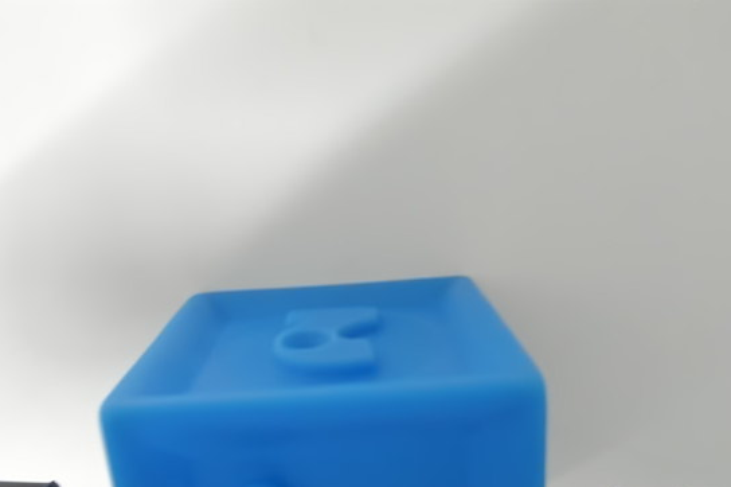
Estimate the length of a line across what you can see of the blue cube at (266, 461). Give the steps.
Actual span ≈ 5.4 cm
Endpoints: (109, 461), (543, 461)
Span in pixels = 543 - 109 = 434 px
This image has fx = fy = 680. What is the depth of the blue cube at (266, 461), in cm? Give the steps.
Depth = focal length × actual span / span in pixels = 680 × 5.4 / 434 = 8.5 cm
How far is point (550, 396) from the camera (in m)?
0.140
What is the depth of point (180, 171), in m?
0.126
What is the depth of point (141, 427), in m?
0.084
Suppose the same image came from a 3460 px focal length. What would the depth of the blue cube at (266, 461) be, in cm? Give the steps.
Depth = focal length × actual span / span in pixels = 3460 × 5.4 / 434 = 43.1 cm
